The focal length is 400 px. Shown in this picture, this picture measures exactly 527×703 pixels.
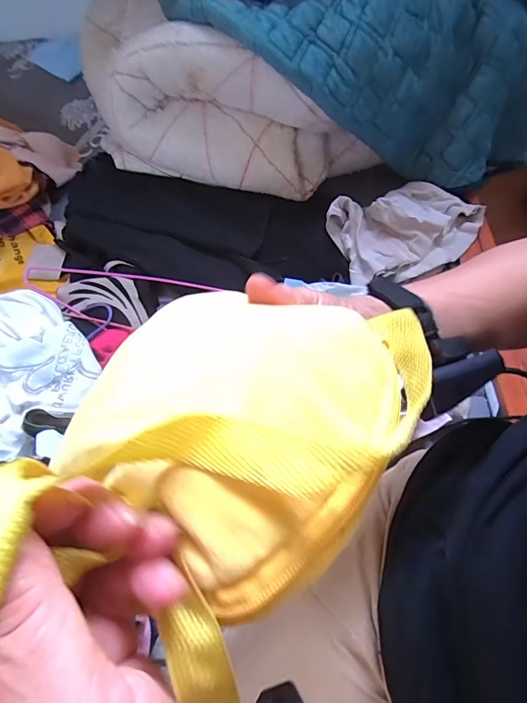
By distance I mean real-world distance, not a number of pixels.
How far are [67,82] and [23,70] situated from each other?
149 mm

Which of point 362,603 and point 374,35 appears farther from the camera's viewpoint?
point 374,35

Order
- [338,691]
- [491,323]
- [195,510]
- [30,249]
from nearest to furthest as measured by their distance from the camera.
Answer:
[195,510] < [491,323] < [338,691] < [30,249]

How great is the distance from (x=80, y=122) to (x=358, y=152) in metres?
0.662

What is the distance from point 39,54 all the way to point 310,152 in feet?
2.909

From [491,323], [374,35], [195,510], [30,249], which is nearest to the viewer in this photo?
[195,510]

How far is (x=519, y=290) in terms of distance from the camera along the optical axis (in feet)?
0.985

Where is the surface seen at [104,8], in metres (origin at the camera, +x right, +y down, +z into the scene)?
(-0.339, -0.731, 0.842)

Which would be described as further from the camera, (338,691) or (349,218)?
(349,218)

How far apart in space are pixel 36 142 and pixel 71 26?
1109 mm

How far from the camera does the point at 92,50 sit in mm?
780

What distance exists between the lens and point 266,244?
679mm

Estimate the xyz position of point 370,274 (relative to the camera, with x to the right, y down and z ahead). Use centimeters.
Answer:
(18.1, -12.9, 66.6)

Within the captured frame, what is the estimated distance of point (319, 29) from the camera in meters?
0.584

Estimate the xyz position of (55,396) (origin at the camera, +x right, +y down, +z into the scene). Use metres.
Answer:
(-0.299, 0.065, 0.568)

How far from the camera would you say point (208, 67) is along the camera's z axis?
0.624m

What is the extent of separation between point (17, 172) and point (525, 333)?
0.801m

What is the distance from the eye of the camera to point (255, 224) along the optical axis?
27.13 inches

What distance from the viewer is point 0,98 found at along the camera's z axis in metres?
0.990

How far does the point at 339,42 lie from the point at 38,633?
0.737m

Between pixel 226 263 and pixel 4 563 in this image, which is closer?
pixel 4 563

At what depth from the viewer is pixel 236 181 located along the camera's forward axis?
72.7cm

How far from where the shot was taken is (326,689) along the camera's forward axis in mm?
345
